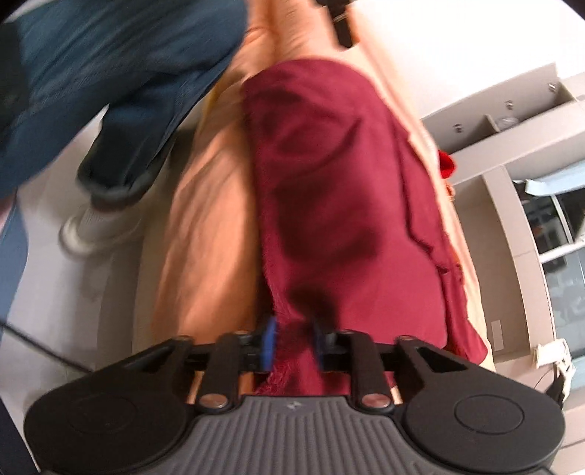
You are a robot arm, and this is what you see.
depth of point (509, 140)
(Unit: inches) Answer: 63.3in
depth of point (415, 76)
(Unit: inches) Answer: 65.0in
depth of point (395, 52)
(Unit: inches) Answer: 58.9in
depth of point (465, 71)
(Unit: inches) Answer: 59.2in
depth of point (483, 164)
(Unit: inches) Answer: 68.8in
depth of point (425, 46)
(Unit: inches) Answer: 55.0in
